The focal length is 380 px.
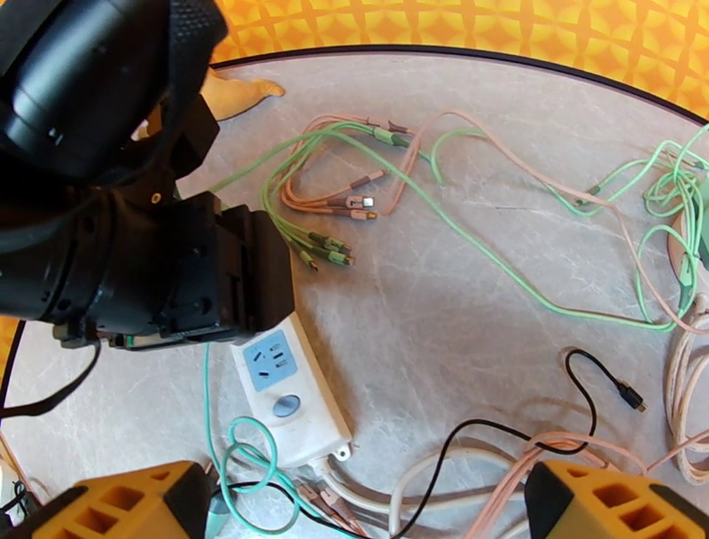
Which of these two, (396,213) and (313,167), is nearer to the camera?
(396,213)

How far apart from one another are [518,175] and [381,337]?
0.18 m

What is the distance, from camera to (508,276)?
26.3cm

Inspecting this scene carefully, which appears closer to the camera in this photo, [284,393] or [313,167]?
[284,393]

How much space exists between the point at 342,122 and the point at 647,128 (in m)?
0.35

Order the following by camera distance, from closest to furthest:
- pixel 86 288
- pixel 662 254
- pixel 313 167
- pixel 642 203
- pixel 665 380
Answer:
1. pixel 86 288
2. pixel 665 380
3. pixel 662 254
4. pixel 642 203
5. pixel 313 167

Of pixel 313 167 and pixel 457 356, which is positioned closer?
pixel 457 356

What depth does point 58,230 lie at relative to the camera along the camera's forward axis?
0.275ft

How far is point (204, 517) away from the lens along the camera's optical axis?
8.3 centimetres

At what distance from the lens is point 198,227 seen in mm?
143

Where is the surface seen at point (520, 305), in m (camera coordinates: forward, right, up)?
(0.251, 0.111, -0.012)

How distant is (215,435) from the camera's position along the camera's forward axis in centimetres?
25.5

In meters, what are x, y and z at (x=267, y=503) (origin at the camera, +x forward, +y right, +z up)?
(0.226, -0.071, -0.153)

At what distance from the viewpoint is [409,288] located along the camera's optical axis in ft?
0.90

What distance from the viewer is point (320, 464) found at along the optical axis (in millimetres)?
221

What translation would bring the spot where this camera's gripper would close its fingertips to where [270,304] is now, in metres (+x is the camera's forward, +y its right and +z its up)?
(0.084, -0.047, 0.041)

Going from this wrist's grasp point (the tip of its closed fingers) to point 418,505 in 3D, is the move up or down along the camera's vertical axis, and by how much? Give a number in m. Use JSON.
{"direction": "down", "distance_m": 0.089}

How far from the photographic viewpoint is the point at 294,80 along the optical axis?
434 millimetres

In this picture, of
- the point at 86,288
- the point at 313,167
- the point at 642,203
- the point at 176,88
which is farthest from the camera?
the point at 313,167

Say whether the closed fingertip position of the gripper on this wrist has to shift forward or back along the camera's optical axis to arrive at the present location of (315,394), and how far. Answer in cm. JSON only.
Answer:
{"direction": "forward", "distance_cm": 13.6}

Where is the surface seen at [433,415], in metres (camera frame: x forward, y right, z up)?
(0.233, 0.045, -0.083)

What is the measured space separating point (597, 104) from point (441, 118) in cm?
19.5

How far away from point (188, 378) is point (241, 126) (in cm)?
30.7

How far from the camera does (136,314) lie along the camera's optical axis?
0.13 meters

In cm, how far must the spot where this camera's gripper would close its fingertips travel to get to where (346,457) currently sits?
15.5

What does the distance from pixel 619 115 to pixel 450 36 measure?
24.1 centimetres

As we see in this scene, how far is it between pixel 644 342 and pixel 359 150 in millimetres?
307
